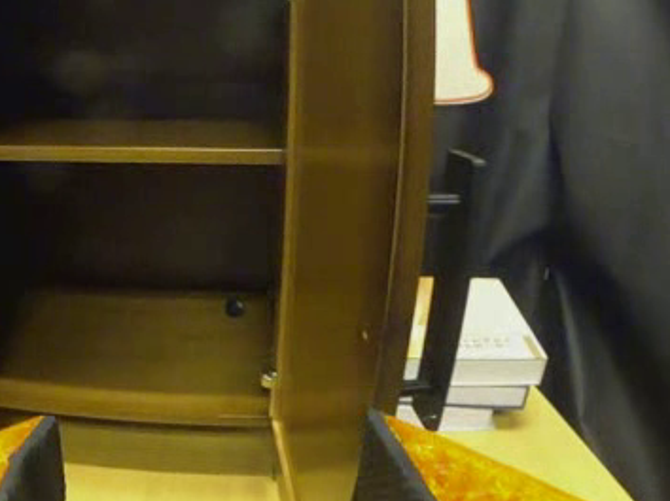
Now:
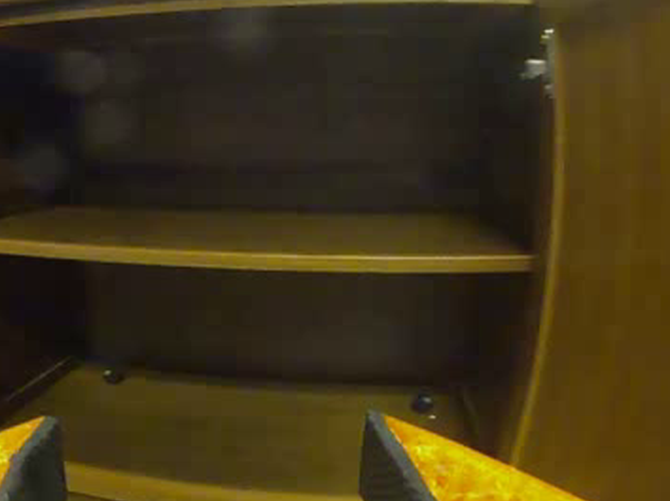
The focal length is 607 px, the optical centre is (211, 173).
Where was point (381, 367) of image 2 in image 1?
[196, 274]
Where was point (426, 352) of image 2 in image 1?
[249, 255]
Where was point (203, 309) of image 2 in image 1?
[25, 219]
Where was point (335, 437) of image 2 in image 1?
[143, 336]
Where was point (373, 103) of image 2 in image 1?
[177, 20]
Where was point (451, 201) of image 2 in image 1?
[252, 113]
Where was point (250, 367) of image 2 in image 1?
[73, 275]
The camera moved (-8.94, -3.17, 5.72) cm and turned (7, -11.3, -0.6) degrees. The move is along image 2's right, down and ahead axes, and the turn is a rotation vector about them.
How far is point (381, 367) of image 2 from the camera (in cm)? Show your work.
Match in image 1: (196, 274)
Lens distortion: too large to triangulate
Depth by eye ~ 78.6 cm
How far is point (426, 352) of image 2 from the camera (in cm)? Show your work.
Match in image 1: (249, 255)
Lens distortion: too large to triangulate
Depth by eye ~ 76.6 cm
